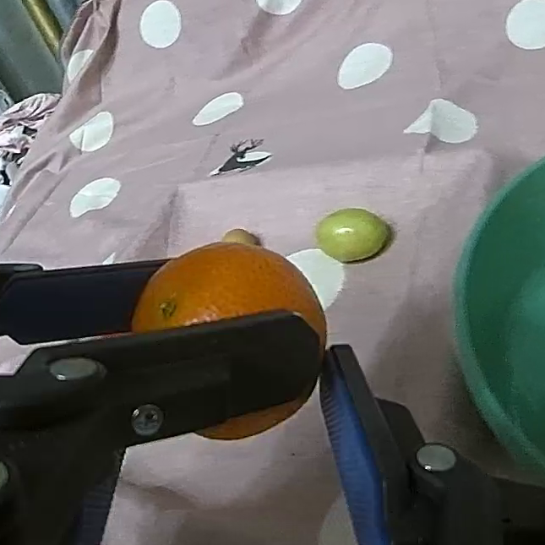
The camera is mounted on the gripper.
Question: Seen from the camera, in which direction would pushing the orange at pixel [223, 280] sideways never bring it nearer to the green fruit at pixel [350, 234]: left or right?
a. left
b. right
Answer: a

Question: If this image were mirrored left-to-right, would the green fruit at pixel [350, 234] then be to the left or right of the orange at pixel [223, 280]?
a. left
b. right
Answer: a

